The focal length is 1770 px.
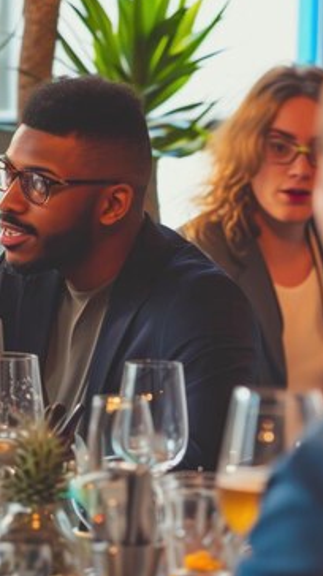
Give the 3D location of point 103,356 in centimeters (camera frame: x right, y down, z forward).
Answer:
(-11, 13, 329)

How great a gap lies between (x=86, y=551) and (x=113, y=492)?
15cm

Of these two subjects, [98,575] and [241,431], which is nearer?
[241,431]

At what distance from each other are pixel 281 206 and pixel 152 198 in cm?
39

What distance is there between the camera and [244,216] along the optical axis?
4621 millimetres

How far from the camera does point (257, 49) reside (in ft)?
20.3

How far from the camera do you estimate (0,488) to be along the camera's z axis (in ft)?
7.55

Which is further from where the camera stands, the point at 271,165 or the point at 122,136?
the point at 271,165

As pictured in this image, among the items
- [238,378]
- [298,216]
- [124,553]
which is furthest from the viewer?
[298,216]

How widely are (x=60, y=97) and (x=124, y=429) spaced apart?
1303mm

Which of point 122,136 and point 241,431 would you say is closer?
point 241,431

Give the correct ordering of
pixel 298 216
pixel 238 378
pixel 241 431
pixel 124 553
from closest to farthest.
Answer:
1. pixel 241 431
2. pixel 124 553
3. pixel 238 378
4. pixel 298 216

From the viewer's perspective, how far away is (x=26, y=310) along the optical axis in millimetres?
3544

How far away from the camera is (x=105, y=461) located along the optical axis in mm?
2322

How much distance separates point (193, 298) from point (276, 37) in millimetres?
3056

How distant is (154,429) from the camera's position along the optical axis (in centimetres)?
244

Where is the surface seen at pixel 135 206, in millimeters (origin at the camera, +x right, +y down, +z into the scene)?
(-52, -164, 3544)

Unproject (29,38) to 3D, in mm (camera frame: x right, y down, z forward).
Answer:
(-372, -702, 4965)

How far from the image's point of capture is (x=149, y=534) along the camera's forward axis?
219 cm

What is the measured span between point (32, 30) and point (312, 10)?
1627mm

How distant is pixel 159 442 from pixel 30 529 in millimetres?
256

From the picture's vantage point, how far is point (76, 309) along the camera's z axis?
3.50m

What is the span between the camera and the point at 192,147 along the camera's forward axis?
210 inches
